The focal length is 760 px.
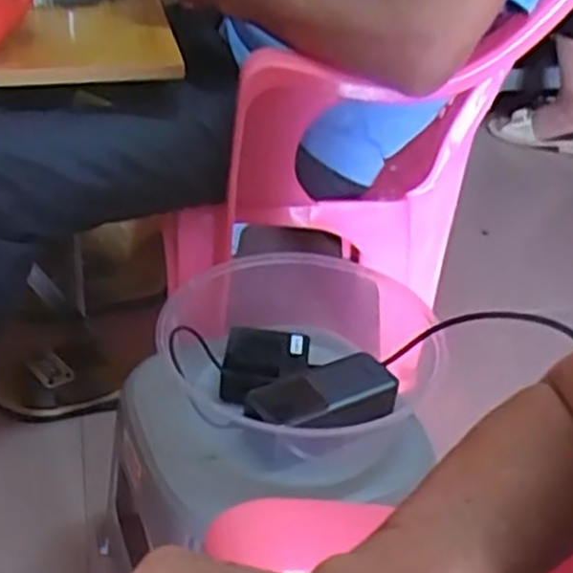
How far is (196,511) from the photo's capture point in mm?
599

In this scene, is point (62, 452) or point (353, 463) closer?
point (353, 463)

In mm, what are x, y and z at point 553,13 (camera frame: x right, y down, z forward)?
(259, -264, 854)

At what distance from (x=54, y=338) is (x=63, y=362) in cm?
5.3

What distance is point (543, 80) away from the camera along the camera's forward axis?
1.993 metres

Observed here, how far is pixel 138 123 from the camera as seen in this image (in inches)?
33.17

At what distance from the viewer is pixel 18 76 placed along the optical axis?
782mm

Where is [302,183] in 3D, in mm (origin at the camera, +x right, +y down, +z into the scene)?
(16, -123, 977)

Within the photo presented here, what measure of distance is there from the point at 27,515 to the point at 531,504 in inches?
29.12

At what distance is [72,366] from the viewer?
1093 mm

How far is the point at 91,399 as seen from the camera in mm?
1066

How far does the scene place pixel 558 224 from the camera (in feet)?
5.923

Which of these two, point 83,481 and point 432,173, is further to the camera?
point 432,173

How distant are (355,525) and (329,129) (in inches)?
25.54

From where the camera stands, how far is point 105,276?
131.9 cm

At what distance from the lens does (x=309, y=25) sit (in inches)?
32.21

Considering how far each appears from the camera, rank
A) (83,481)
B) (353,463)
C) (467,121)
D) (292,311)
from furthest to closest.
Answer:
(467,121) > (83,481) > (292,311) > (353,463)

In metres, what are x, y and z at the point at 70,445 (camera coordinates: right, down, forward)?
(-0.296, 0.216, 0.995)

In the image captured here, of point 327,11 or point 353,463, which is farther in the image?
point 327,11

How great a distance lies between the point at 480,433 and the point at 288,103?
577mm

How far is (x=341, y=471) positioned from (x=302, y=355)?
12.5cm

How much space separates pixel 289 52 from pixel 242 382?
34.5cm

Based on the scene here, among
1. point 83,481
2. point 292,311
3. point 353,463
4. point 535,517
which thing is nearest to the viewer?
point 535,517
